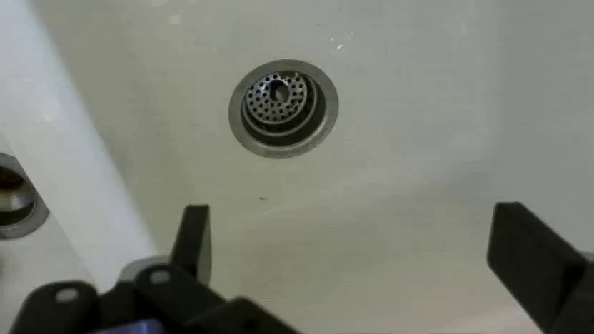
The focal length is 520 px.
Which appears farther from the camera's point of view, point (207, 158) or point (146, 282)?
point (207, 158)

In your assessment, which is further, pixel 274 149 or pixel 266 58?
pixel 274 149

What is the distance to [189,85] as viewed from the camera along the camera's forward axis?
1.643ft

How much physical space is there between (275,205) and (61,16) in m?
0.330

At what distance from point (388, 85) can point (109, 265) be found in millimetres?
326

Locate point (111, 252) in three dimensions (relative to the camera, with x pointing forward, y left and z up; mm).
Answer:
(381, 138, -64)

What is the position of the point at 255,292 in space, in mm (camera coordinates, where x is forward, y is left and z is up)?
(564, 46, -136)

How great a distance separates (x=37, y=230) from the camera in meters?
0.557

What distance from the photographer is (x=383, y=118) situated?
0.568 meters

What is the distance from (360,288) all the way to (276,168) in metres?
0.159

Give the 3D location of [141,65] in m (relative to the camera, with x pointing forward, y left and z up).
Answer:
(0.477, 0.146, 0.095)

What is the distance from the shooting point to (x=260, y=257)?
59.7 cm

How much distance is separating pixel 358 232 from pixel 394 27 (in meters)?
0.235

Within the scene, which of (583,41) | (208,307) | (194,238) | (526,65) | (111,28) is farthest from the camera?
(526,65)

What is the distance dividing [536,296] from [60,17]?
1.045 feet

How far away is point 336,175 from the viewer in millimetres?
596

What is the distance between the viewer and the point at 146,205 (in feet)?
1.384

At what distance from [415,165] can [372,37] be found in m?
0.168

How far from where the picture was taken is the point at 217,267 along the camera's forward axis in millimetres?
585

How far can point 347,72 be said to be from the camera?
1.739 feet

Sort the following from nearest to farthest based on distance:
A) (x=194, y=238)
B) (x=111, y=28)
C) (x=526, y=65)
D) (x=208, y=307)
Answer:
(x=208, y=307) → (x=194, y=238) → (x=111, y=28) → (x=526, y=65)

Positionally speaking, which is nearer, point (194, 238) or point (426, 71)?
point (194, 238)

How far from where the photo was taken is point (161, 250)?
1.372 feet
